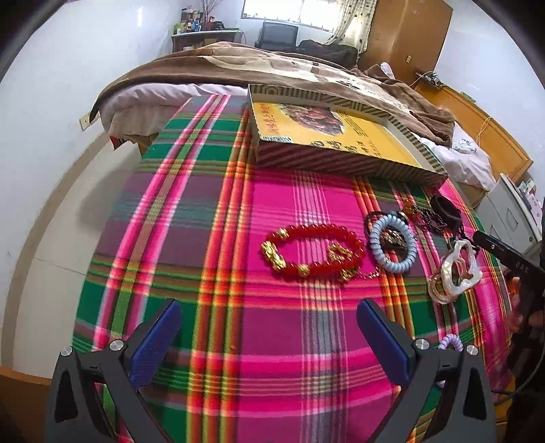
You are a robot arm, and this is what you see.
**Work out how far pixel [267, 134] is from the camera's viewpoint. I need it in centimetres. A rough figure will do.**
~26 centimetres

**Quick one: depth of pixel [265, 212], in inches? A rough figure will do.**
~7 inches

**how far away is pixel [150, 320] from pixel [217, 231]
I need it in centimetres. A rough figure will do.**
~9 centimetres

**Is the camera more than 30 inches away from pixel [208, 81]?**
no

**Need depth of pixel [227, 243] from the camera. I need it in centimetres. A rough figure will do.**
~16 centimetres

